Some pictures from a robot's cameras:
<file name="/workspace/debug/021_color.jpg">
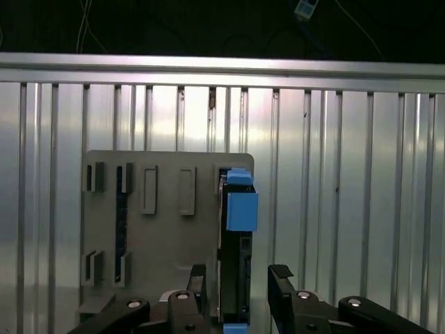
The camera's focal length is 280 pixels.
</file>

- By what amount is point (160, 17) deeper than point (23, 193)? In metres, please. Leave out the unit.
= 0.825
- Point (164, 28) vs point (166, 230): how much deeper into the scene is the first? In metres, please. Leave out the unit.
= 0.833
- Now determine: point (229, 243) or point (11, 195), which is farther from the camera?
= point (11, 195)
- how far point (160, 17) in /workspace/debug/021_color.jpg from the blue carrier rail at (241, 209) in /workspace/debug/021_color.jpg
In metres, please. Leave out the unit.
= 1.229
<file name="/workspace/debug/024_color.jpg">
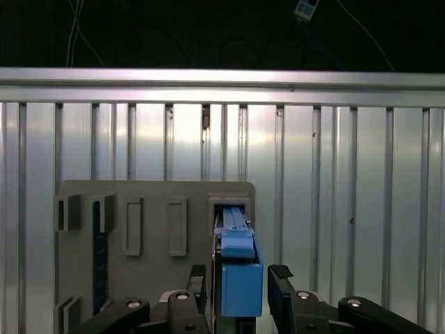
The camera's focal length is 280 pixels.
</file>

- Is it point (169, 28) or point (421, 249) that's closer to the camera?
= point (421, 249)
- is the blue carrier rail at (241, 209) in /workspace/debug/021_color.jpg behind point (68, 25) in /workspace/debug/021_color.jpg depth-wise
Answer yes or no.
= no
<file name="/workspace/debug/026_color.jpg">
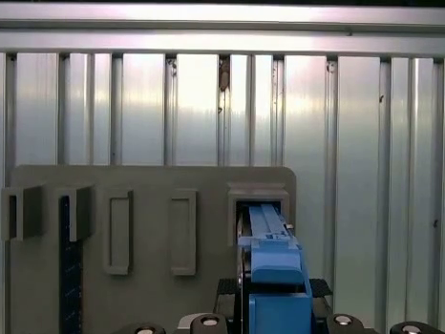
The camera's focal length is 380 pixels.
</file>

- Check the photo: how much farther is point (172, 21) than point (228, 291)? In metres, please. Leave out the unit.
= 0.133
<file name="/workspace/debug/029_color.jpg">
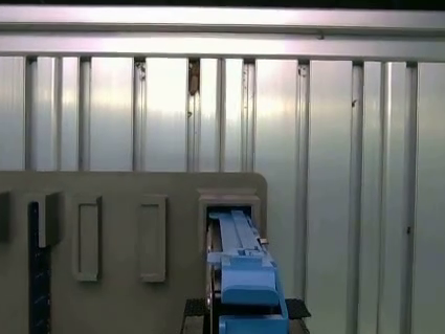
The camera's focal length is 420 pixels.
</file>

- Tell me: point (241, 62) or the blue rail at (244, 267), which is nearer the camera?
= blue rail at (244, 267)
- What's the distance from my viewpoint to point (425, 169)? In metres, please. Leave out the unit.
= 0.309
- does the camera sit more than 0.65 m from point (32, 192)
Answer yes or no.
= no
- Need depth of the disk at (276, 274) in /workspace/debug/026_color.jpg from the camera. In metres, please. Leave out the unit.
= 0.130
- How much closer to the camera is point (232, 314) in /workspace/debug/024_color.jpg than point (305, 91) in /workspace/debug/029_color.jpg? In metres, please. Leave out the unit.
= 0.171
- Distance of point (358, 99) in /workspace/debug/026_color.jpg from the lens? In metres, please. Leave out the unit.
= 0.275
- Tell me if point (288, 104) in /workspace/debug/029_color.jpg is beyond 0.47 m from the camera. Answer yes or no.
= no
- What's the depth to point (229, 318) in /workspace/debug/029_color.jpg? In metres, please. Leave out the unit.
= 0.126
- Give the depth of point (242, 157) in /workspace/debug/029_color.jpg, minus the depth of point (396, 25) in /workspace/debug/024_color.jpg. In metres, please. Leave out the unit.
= -0.816
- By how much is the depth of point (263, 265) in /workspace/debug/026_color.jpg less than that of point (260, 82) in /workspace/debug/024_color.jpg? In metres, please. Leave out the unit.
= 0.165
